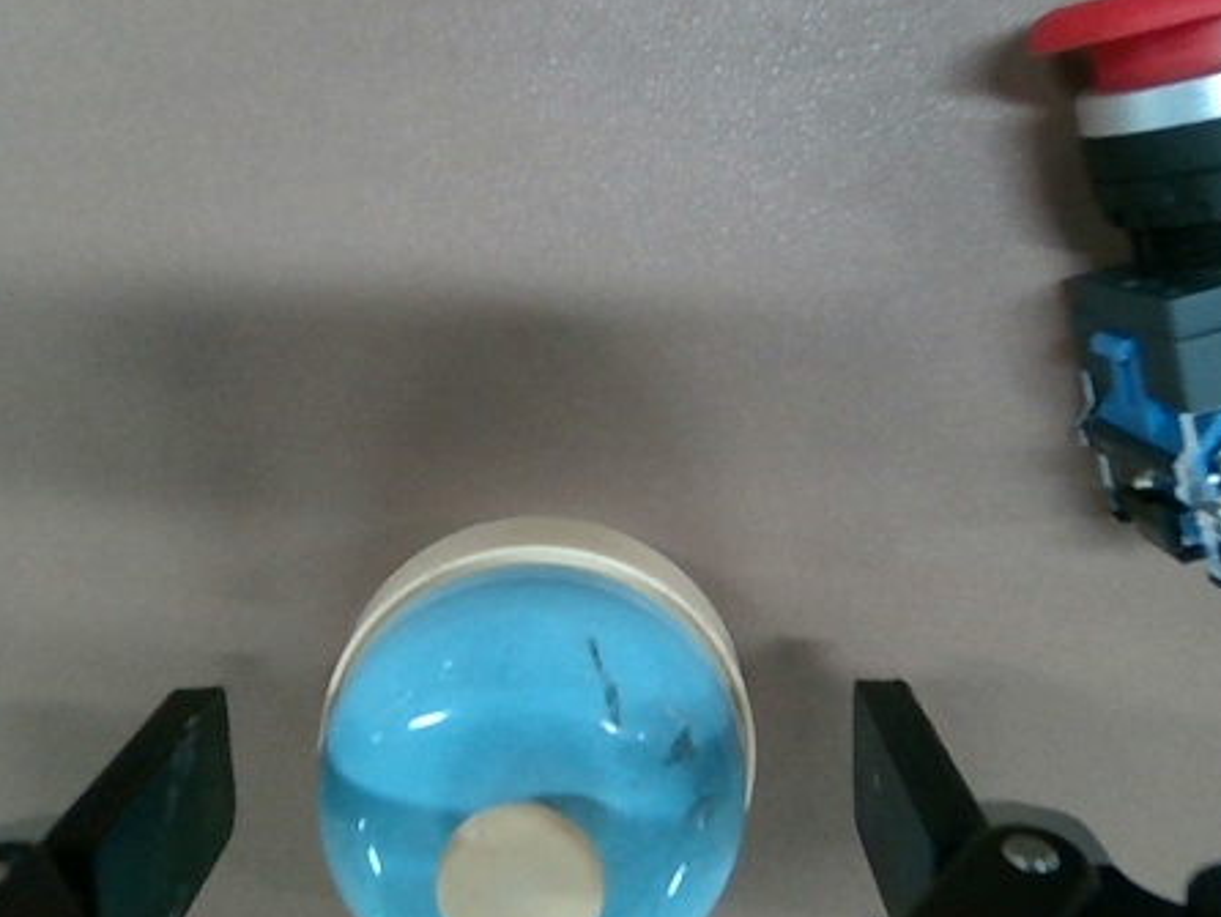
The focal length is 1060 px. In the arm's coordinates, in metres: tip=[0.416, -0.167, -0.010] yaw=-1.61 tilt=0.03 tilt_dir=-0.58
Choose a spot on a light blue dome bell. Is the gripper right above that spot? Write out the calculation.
Light blue dome bell: at (540, 751)
Going straight down, the gripper lands at: (541, 704)
Offset right in the image: about 0.002 m
Offset up in the image: about 0.010 m, ignoring height (the point only appears below the landing spot because of the viewpoint)
Image right, in the arm's axes = (cos(yaw), sin(yaw)) = (cos(-1.61), sin(-1.61)) = (-0.039, -0.999)
Image up, in the arm's axes = (-sin(yaw), cos(yaw)) = (0.999, -0.039)
Move = offset right * image right + offset up * image up = 0.002 * (-0.039, -0.999) + 0.010 * (0.999, -0.039) = (0.010, -0.002) m
Target = tip + move = (0.416, -0.167) + (0.010, -0.002) = (0.426, -0.169) m
Length of the move = sqrt(0.010^2 + (-0.002)^2) = 0.010 m
Lined up (within 0.02 m)? 0.010 < 0.02, so yes
